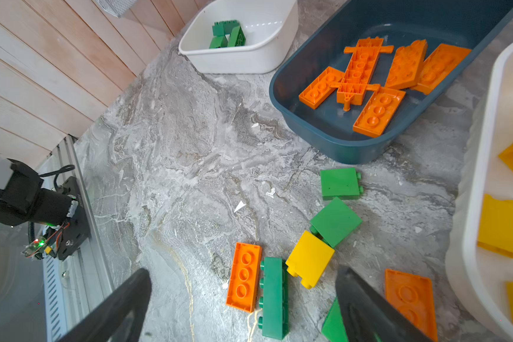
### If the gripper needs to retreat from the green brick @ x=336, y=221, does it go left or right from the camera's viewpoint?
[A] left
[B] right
A

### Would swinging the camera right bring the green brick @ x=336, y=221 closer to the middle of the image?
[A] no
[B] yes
B

